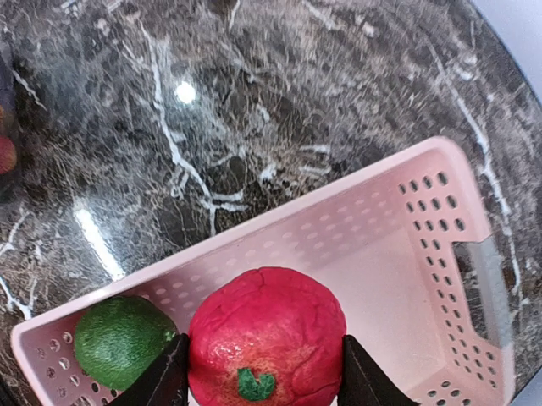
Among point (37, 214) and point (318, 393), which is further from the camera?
point (37, 214)

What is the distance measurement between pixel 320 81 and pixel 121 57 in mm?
176

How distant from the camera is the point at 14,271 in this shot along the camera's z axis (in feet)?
0.672

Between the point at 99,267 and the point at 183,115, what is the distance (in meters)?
0.141

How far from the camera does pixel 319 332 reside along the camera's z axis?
8.2cm

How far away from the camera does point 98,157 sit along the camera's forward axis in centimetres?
21.1

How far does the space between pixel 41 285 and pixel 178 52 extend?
0.243 metres

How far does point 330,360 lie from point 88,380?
192 millimetres

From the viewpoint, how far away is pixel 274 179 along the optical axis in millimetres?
213

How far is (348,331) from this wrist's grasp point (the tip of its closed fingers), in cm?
13.9

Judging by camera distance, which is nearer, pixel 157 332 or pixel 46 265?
pixel 157 332

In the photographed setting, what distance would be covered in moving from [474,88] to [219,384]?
1.037ft

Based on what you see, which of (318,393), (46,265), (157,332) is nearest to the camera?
(318,393)

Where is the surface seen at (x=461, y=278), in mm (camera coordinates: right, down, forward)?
(132, 50, 157)

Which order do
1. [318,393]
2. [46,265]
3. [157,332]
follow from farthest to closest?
[46,265]
[157,332]
[318,393]

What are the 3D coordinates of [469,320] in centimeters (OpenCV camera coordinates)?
(14.8, 8.4, 15.9)

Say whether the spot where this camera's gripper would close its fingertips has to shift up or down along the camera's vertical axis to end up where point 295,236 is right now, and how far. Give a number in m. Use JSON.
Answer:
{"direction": "up", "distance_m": 0.028}

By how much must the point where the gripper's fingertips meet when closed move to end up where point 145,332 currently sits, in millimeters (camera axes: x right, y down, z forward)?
(-69, 23, 54)

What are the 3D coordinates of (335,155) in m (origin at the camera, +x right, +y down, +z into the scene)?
(0.055, -0.037, 0.214)

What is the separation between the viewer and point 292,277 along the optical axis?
0.098m

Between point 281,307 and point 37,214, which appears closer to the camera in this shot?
point 281,307

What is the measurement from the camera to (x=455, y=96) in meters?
0.219

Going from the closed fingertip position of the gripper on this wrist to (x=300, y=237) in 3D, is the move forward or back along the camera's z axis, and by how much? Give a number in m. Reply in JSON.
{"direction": "forward", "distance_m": 0.114}

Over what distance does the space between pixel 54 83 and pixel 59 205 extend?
120mm

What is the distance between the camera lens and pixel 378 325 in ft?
0.675

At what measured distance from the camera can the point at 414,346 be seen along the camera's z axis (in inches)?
8.05

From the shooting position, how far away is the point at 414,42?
8.69 inches
